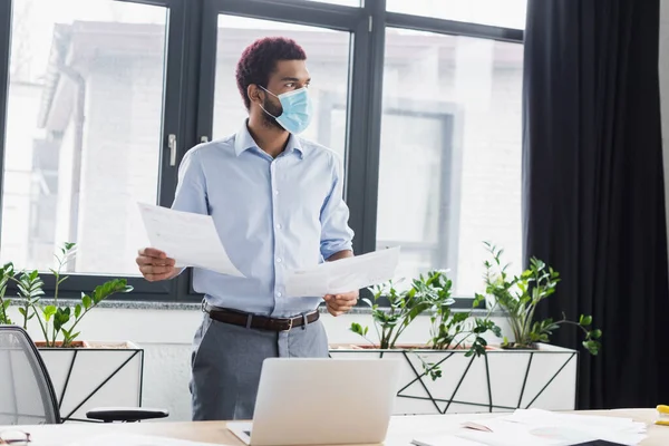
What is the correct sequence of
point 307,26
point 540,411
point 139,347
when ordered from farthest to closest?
1. point 307,26
2. point 139,347
3. point 540,411

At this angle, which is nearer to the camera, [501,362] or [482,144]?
[501,362]

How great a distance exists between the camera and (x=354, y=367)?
4.96 feet

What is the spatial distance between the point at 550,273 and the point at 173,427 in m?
2.19

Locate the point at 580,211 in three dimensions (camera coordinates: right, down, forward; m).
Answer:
(1.07, -0.05, 3.73)

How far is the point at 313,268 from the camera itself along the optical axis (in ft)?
6.45

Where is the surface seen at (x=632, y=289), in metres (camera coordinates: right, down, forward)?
(1.32, 0.29, 3.81)

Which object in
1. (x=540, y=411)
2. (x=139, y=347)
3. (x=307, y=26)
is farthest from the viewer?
(x=307, y=26)

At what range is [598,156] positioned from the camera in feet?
12.4

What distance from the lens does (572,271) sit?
3.68m

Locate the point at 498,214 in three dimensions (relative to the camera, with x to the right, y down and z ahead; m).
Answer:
(0.74, -0.04, 3.89)

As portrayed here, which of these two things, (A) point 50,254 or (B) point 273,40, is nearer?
(B) point 273,40

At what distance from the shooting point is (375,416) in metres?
1.57

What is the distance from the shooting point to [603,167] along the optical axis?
149 inches

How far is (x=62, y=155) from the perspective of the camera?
3234 mm

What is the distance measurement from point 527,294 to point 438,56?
3.68 feet

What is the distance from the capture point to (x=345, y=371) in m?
1.50

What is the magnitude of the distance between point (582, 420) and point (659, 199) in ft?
7.37

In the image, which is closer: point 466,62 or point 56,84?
point 56,84

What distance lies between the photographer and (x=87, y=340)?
3.09 meters

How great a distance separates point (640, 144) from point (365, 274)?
2298 millimetres

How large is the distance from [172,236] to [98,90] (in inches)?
63.4

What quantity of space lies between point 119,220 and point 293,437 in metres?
1.96
